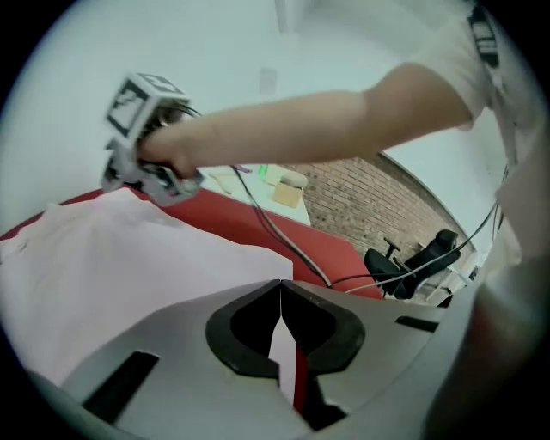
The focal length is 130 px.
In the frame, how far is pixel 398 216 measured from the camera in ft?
4.377

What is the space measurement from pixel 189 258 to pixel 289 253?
194 mm

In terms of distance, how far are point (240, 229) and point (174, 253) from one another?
0.153 metres

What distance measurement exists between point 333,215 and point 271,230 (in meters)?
1.256

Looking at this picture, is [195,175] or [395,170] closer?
[195,175]

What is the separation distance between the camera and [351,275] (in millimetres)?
272

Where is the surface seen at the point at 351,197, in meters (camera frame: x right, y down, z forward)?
(0.815, -0.222, 1.324)

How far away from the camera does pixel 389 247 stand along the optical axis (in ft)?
3.808

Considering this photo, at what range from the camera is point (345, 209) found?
1378 mm

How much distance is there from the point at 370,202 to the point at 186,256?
168.6cm

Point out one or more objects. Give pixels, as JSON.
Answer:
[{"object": "shirt", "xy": [129, 275]}]

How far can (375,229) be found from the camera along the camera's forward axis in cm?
142.5

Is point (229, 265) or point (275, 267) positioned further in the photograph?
point (275, 267)

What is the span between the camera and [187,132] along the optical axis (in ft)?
0.386

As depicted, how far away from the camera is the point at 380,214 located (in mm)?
1355

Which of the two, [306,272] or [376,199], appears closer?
[306,272]

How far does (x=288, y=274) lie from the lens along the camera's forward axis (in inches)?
8.31

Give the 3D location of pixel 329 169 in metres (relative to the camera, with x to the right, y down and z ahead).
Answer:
(0.529, -0.493, 1.254)
